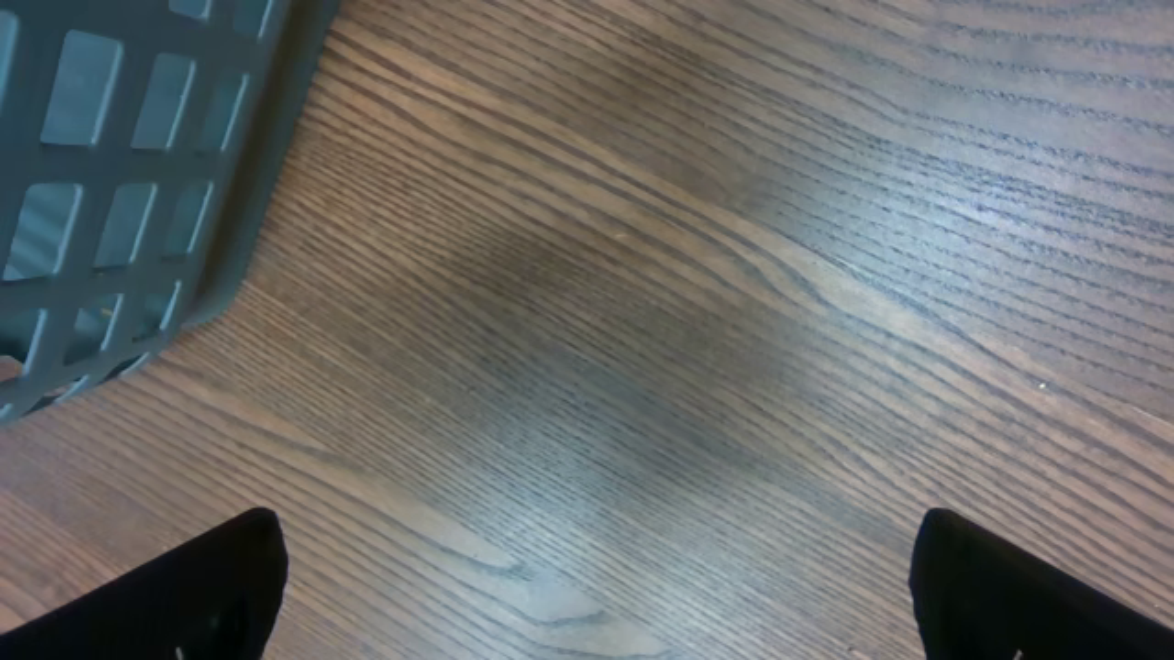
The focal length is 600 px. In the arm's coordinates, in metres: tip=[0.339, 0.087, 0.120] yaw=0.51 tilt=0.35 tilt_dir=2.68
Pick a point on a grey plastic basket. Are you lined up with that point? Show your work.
Grey plastic basket: at (107, 184)
Going straight down, the gripper lands at: (658, 366)
Error right in the picture ≈ -0.136 m
Error up in the picture ≈ 0.060 m
Picture right, in the arm's axes = (cos(yaw), sin(yaw)) = (cos(0.51), sin(0.51)) = (0.873, 0.488)
Picture up, in the arm's axes = (-sin(yaw), cos(yaw)) = (-0.488, 0.873)
Move = error right · picture right + error up · picture up = -0.136 · (0.873, 0.488) + 0.060 · (-0.488, 0.873) = (-0.148, -0.014) m
Target = tip + move = (0.339, 0.087) + (-0.148, -0.014) = (0.191, 0.073) m
Length of the move = √((-0.148)² + (-0.014)²) = 0.149 m
Lined up (within 0.02 m)? 0.149 ≥ 0.02, so no
